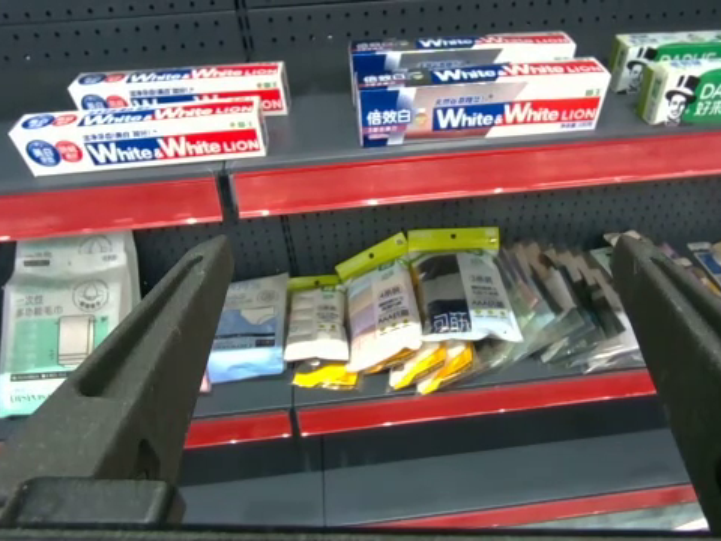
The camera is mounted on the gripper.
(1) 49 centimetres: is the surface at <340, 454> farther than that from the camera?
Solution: Yes
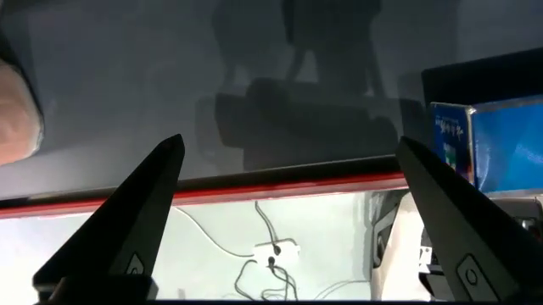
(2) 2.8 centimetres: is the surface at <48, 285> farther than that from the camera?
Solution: Yes
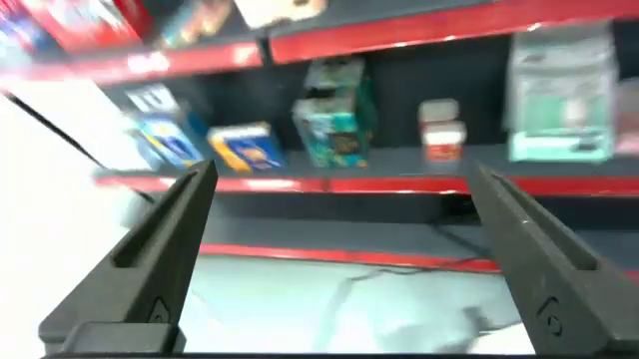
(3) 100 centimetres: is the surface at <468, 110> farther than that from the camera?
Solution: No
